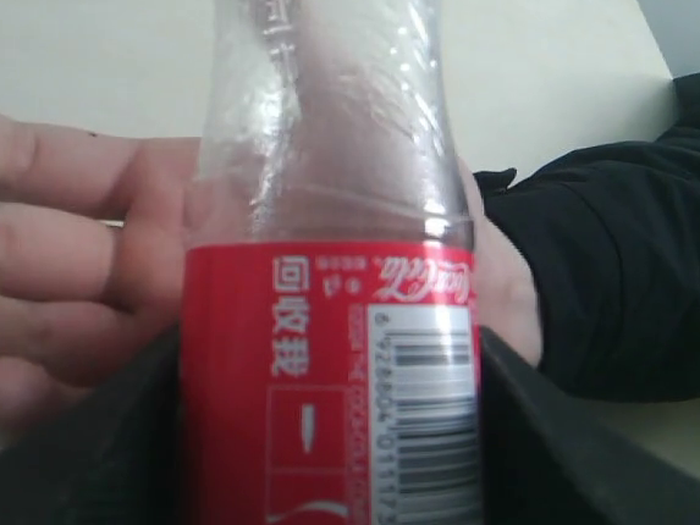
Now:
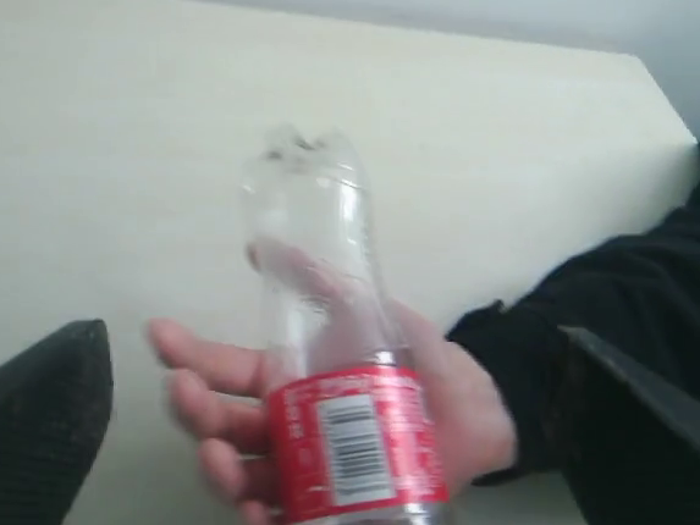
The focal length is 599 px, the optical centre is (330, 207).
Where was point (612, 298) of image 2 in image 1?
[646, 192]
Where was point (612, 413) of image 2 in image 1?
on the gripper
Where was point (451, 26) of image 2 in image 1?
out of view
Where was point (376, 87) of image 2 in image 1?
out of view
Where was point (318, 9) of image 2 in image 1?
out of view
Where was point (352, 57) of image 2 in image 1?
out of view
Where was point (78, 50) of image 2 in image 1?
out of view
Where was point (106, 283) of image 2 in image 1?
out of view
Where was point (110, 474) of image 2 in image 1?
out of view
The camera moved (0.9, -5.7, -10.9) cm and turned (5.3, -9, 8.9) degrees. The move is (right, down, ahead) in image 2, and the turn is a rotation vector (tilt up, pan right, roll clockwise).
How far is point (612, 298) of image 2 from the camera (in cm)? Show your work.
Match in image 1: (646, 192)
Lens distortion: small
Corrected for the turn = (646, 192) rotated by (-5.3, 9, -8.9) degrees = (775, 187)
Disparity in x = 775 − 612 = 163 px
Pixels from centre = 775 − 330 = 445 px
Depth = (focal length × move right − pixels from centre × move ahead) / disparity = (599 × 0.9 − 445 × (-10.9)) / 163 = (539.1 − (-4850.5)) / 163 = 5389.6 / 163 = 33.1 cm
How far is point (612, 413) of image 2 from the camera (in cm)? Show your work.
Match in image 1: it moves with the camera, so can't triangulate
Estimated depth ≈ 9.6 cm
